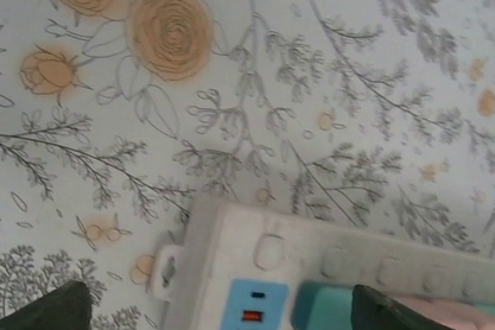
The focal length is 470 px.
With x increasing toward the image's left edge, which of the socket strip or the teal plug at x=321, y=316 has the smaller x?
The teal plug.
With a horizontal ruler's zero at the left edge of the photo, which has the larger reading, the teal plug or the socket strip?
The teal plug.
